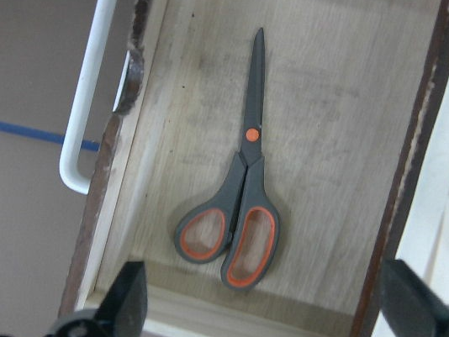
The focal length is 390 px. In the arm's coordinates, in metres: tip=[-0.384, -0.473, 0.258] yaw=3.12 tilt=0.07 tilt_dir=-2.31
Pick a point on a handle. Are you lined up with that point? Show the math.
Handle: at (248, 260)
Where the gripper would land: (241, 227)
Error right in the image ≈ 0.006 m
Error up in the image ≈ -0.028 m
Image right, in the arm's axes = (cos(yaw), sin(yaw)) = (cos(3.12), sin(3.12)) = (-1.000, 0.022)
Image up, in the arm's axes = (-sin(yaw), cos(yaw)) = (-0.022, -1.000)
Move = error right × image right + error up × image up = 0.006 × (-1.000, 0.022) + (-0.028) × (-0.022, -1.000) = (-0.005, 0.028) m
Goal = tip + move = (-0.384, -0.473) + (-0.005, 0.028) = (-0.389, -0.445) m
Distance to move = √((-0.005)² + 0.028²) = 0.028 m
Lined up (within 0.02 m)? 0.028 ≥ 0.02, so no
